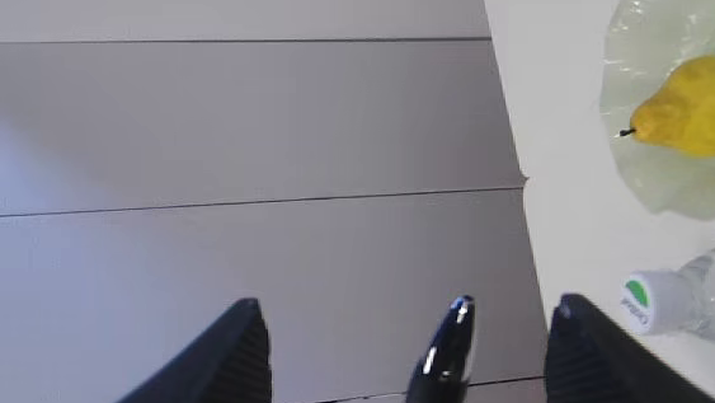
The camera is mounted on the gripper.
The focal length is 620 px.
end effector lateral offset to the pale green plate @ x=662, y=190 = right: 21.9 cm
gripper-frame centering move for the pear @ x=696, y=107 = right: 21.9 cm and down: 6.5 cm
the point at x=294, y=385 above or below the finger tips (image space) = below
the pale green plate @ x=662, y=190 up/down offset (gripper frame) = down: 14.4 cm
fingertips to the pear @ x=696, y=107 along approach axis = 33.3 cm
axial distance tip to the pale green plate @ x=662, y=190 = 36.1 cm
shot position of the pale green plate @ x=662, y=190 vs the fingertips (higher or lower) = higher
